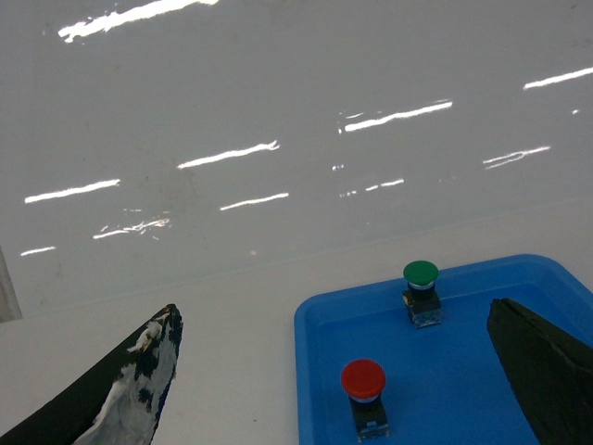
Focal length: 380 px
**Question:** Does the surface at 427,144 or the surface at 215,345 sit farther from the camera?
Options: the surface at 215,345 | the surface at 427,144
**Answer:** the surface at 427,144

**Question:** Does the surface at 317,18 or the surface at 245,425 sit farther from the camera?
Options: the surface at 245,425 | the surface at 317,18
**Answer:** the surface at 317,18

**Question:** So is the surface at 290,301 further from the camera than 22 cm, would you say?
Options: Yes | No
**Answer:** Yes

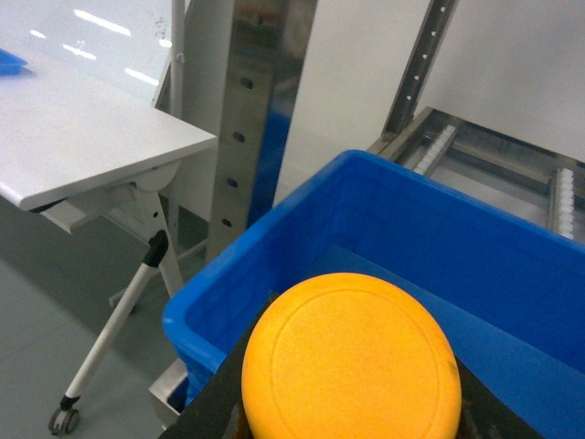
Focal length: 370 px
**Question:** Does the surface at 483,188 or the surface at 241,300 sit farther from the camera?
Options: the surface at 483,188 | the surface at 241,300
**Answer:** the surface at 483,188

**Question:** Does the surface at 126,161 or the surface at 25,207 sit farther from the camera?
Options: the surface at 126,161 | the surface at 25,207
**Answer:** the surface at 126,161

**Question:** So is the surface at 540,312 further from the camera than 20 cm, would you say?
Options: No | Yes
**Answer:** Yes

